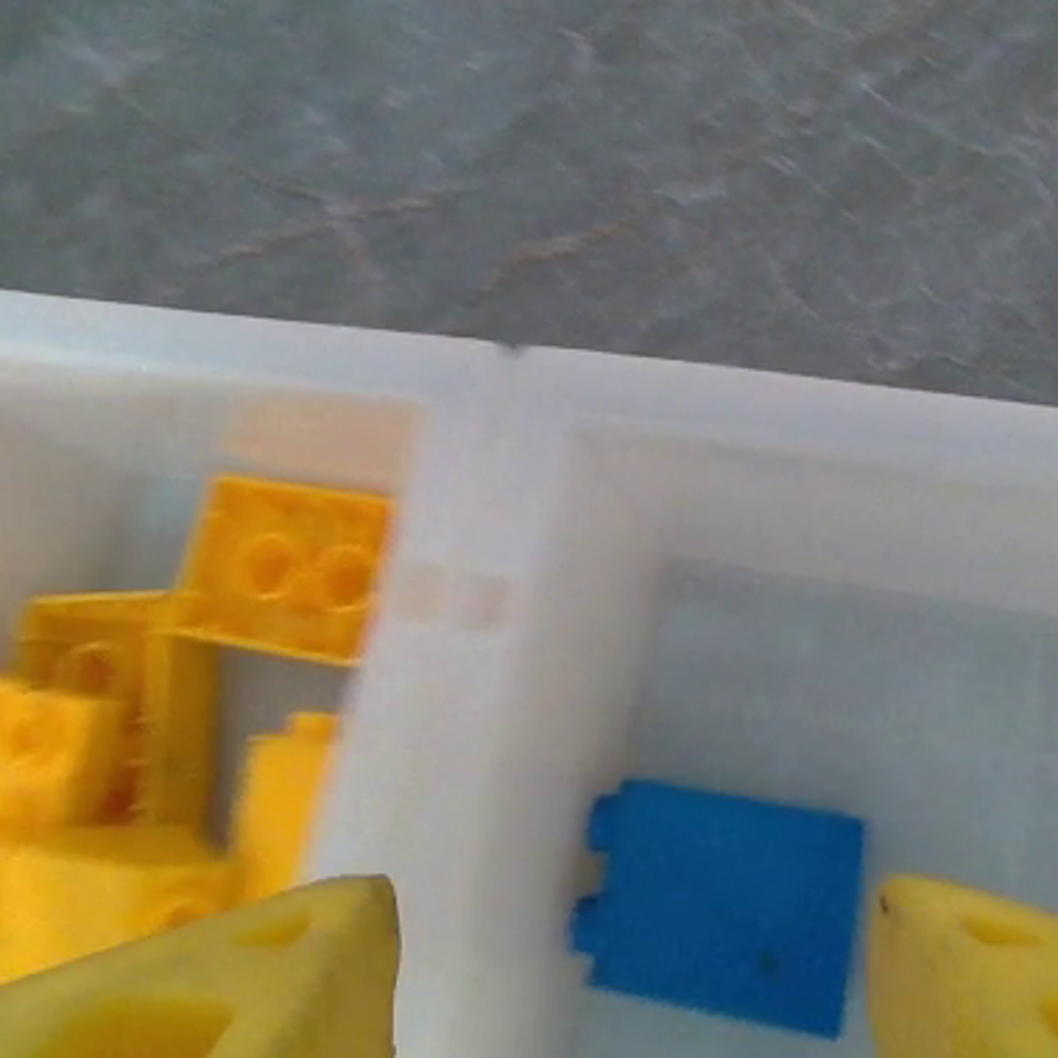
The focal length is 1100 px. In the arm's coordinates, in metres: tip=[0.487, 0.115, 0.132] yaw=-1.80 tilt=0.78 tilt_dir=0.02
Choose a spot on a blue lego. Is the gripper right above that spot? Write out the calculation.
Blue lego: at (718, 908)
Where the gripper would land: (753, 893)
Gap right in the image: about -0.006 m
Gap up in the image: about -0.002 m
Image right, in the arm's axes = (cos(yaw), sin(yaw)) = (cos(-1.80), sin(-1.80)) = (-0.227, -0.974)
Image up, in the arm's axes = (-sin(yaw), cos(yaw)) = (0.974, -0.227)
Move = gap right * image right + gap up * image up = -0.006 * (-0.227, -0.974) + (-0.002) * (0.974, -0.227) = (-0.001, 0.006) m
Target = tip + move = (0.487, 0.115) + (-0.001, 0.006) = (0.486, 0.121) m
Length of the move = sqrt((-0.001)^2 + 0.006^2) = 0.006 m
Lined up (within 0.02 m)? 0.006 < 0.02, so yes
